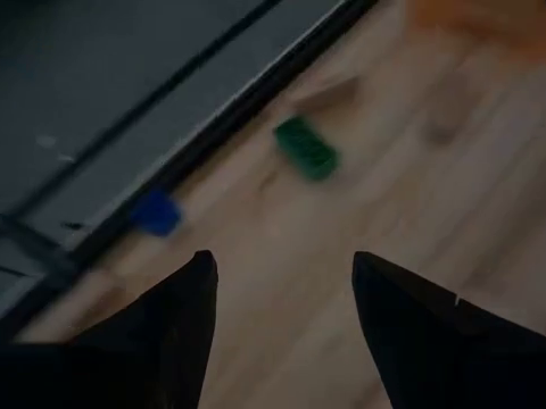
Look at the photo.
the blue block at pixel (157, 213) span across ... 4 cm
Distance (the green block at pixel (305, 148), the blue block at pixel (157, 213)) ... 15 cm
the blue block at pixel (157, 213) z distance from camera ... 33 cm
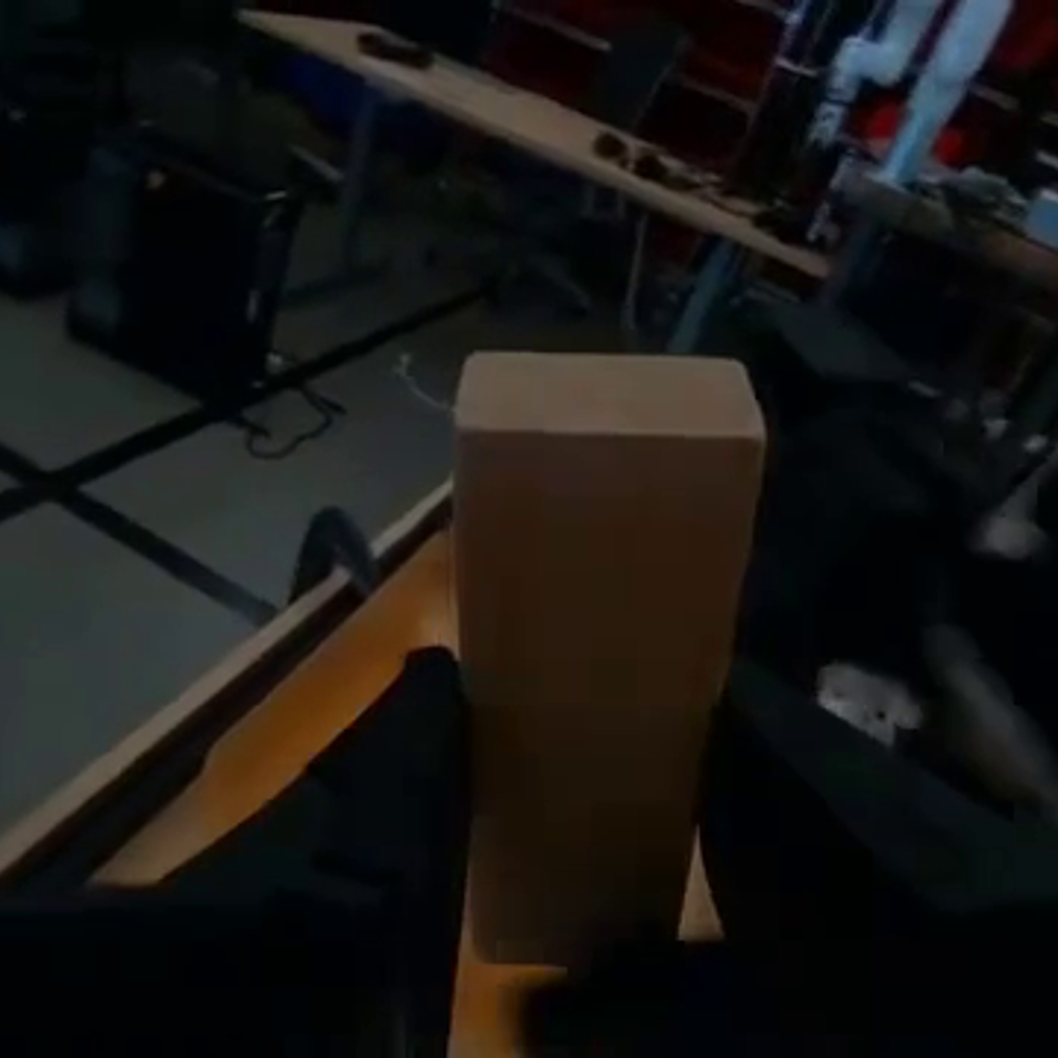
the long tan wooden block z distance from camera ... 8 cm
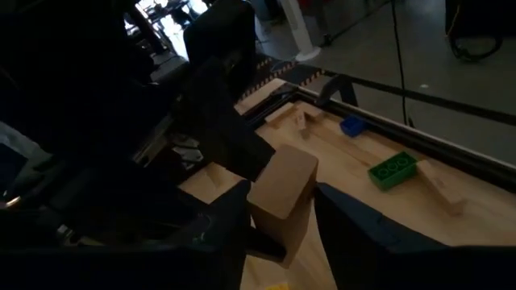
the blue brick at pixel (351, 126) z distance from camera ... 48 cm
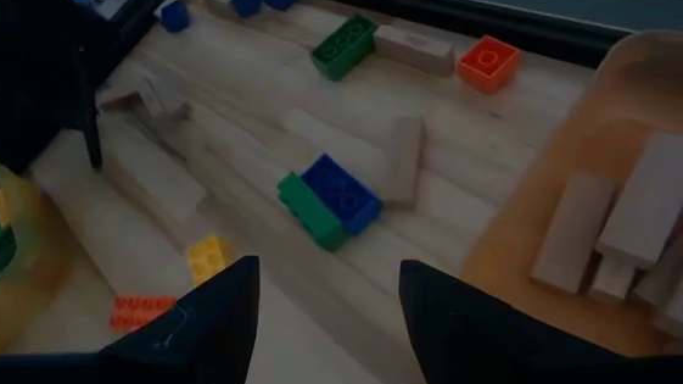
the green brick z distance from camera ... 37 cm
